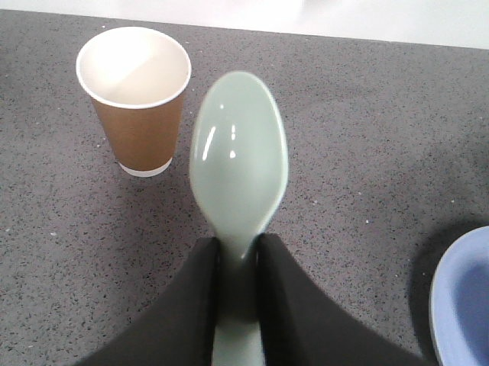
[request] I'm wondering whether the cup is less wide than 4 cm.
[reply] No
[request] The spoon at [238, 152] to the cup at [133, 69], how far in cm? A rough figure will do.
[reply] Approx. 25 cm
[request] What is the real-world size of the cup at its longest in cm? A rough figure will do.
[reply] Approx. 13 cm
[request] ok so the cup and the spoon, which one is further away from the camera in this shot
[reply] The cup
